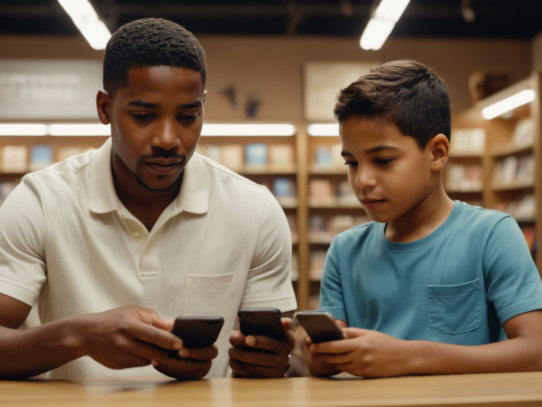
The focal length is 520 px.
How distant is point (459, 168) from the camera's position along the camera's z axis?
600 cm

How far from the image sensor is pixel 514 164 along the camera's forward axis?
18.1 ft

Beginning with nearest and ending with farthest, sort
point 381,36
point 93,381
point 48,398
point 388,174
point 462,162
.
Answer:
point 48,398 → point 93,381 → point 388,174 → point 381,36 → point 462,162

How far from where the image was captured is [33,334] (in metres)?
1.04

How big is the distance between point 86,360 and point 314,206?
465 centimetres

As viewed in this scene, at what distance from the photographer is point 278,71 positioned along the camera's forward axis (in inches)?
258

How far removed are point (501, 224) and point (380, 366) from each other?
50 centimetres

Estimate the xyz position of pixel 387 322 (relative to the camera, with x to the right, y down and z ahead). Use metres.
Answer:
(0.29, 0.29, 1.30)

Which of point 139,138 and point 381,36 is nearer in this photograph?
point 139,138

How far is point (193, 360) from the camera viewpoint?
3.26 feet

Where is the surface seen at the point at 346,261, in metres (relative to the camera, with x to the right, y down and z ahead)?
(0.21, 0.16, 1.43)

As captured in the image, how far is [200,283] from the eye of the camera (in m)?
1.42

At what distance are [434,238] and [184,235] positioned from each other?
2.16ft

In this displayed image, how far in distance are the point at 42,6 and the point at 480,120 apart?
532 centimetres

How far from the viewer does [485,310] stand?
1215 millimetres

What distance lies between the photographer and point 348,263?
56.1 inches

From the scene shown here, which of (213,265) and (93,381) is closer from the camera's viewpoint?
(93,381)

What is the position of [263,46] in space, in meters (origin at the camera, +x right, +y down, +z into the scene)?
(-0.10, -1.97, 6.57)

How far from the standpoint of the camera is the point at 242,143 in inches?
243

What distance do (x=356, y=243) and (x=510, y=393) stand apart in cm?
67

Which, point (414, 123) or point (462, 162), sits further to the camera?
point (462, 162)

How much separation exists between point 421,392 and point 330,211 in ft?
17.6

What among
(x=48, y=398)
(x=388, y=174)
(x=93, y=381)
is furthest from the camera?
(x=388, y=174)
